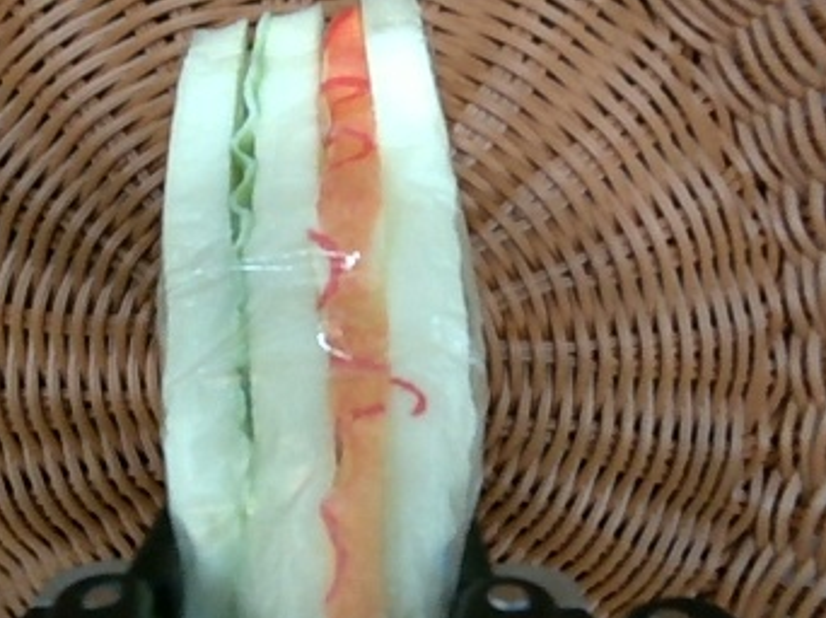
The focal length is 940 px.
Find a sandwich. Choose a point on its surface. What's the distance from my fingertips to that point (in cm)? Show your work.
Where the fingertips would meet: at (328, 522), depth ≈ 16.3 cm
Sandwich: at (320, 356), depth ≈ 14.0 cm
Forward = object depth - fingertip depth = 14.0 - 16.3 = -2.3 cm
Right of the fingertips ≈ 0.0 cm
Down from the fingertips ≈ -3.2 cm
Total distance = √(forward² + right² + down²) = √((-2.3)² + 0.0² + (-3.2)²) = 3.9 cm
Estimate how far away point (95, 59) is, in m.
0.213
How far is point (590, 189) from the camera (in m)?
0.216
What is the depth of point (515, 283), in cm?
22.0
